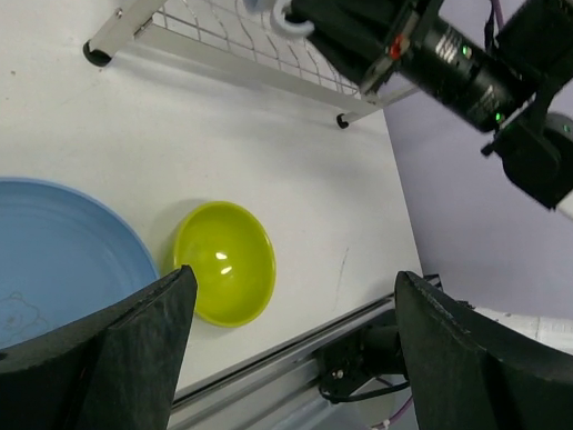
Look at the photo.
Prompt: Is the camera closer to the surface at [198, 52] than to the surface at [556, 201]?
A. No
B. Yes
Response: A.

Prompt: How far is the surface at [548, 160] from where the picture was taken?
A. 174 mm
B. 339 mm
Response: B.

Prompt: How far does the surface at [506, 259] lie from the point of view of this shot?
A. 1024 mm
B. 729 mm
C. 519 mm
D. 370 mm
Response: B.

